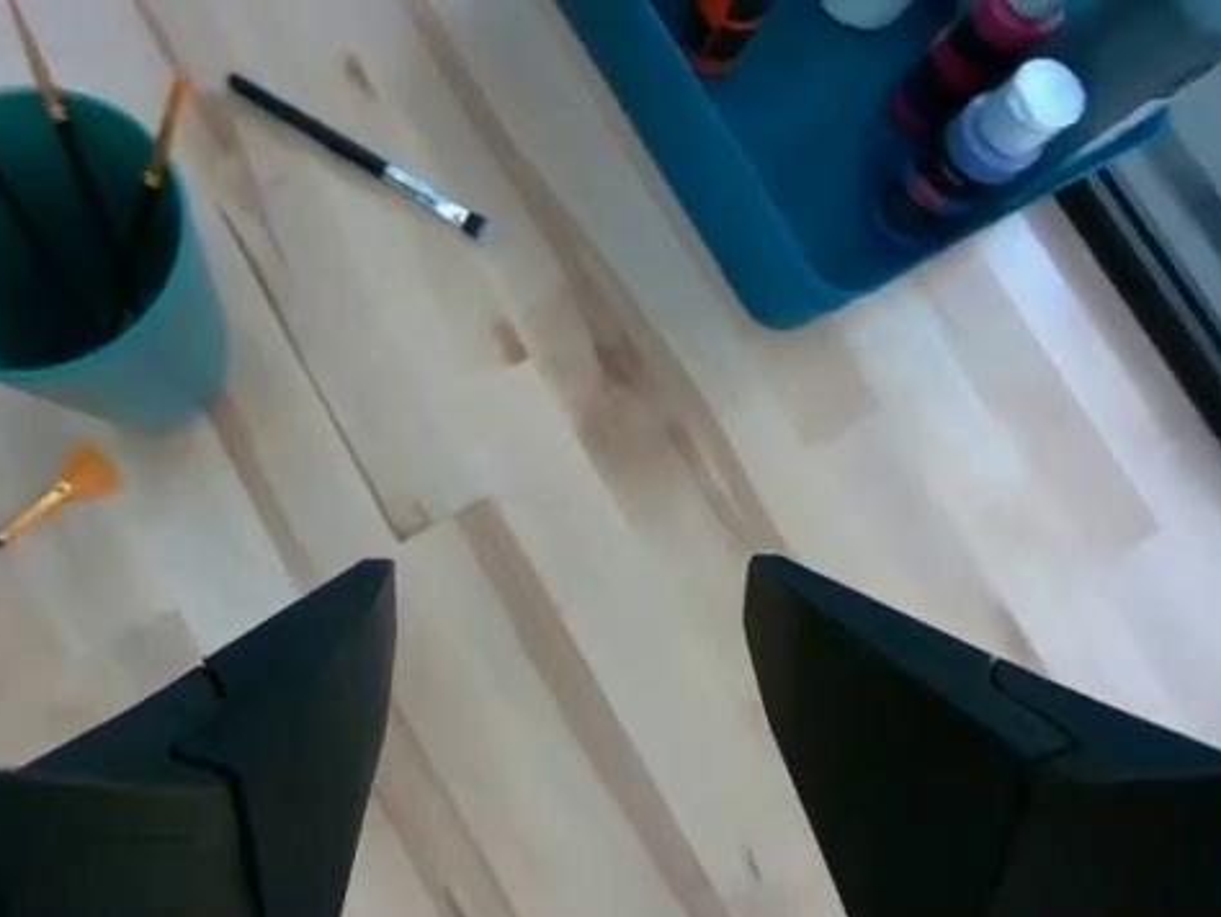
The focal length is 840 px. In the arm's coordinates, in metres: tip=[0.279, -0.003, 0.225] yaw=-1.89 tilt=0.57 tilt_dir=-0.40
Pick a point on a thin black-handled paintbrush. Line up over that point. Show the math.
Thin black-handled paintbrush: at (88, 480)
Going straight down, the gripper lands at: (507, 625)
Error right in the picture: about -0.168 m
Error up in the picture: about 0.055 m
Picture right, in the arm's axes = (cos(yaw), sin(yaw)) = (cos(-1.89), sin(-1.89)) = (-0.314, -0.949)
Picture up, in the arm's axes = (-sin(yaw), cos(yaw)) = (0.949, -0.314)
Move = error right * picture right + error up * picture up = -0.168 * (-0.314, -0.949) + 0.055 * (0.949, -0.314) = (0.105, 0.142) m
New position = tip + move = (0.279, -0.003) + (0.105, 0.142) = (0.384, 0.139) m
Distance to move = sqrt(0.105^2 + 0.142^2) = 0.177 m
Lined up before moving (within 0.02 m)? 0.177 >= 0.02, so no
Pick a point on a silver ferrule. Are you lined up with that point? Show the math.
Silver ferrule: at (397, 179)
Going straight down, the gripper lands at: (507, 625)
Error right in the picture: about -0.049 m
Error up in the picture: about 0.191 m
Picture right, in the arm's axes = (cos(yaw), sin(yaw)) = (cos(-1.89), sin(-1.89)) = (-0.314, -0.949)
Picture up, in the arm's axes = (-sin(yaw), cos(yaw)) = (0.949, -0.314)
Move = error right * picture right + error up * picture up = -0.049 * (-0.314, -0.949) + 0.191 * (0.949, -0.314) = (0.197, -0.013) m
New position = tip + move = (0.279, -0.003) + (0.197, -0.013) = (0.476, -0.016) m
Distance to move = sqrt(0.197^2 + (-0.013)^2) = 0.197 m
Lined up (within 0.02 m)? 0.197 >= 0.02, so no
